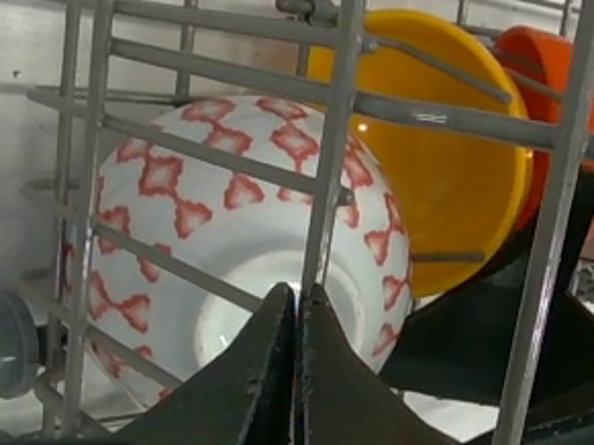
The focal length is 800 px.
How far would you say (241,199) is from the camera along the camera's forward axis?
0.750 feet

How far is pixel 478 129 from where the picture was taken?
0.460 feet

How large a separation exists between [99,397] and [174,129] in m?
0.128

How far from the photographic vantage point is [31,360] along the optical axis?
263mm

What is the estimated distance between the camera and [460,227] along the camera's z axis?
30.3 cm

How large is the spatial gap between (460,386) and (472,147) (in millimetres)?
94

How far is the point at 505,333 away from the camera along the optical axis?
306mm

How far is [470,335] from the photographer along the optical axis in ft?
1.006

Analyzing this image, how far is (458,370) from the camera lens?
310 mm

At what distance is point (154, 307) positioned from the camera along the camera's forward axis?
8.93 inches

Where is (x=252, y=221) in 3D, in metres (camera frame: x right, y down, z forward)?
(-0.013, 0.000, 0.227)

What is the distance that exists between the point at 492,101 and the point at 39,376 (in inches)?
7.31

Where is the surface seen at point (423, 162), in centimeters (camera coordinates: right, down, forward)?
(5.1, -2.4, 32.0)

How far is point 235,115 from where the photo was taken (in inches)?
9.54

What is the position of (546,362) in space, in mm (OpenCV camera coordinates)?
(96, 54, 303)

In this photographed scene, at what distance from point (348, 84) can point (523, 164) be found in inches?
5.98

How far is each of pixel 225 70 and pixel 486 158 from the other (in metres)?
0.148
